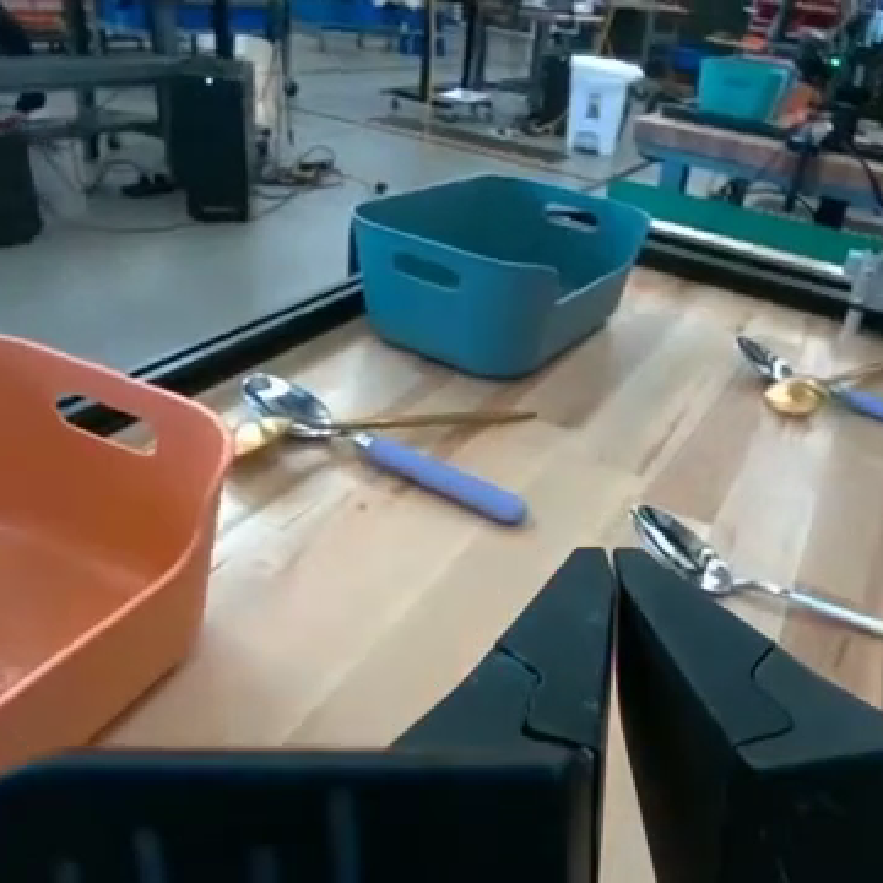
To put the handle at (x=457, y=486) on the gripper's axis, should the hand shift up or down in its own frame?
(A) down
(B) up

A

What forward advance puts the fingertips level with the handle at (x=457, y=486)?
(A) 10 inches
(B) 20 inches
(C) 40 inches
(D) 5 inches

A

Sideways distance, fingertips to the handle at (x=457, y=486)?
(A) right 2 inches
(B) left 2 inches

B

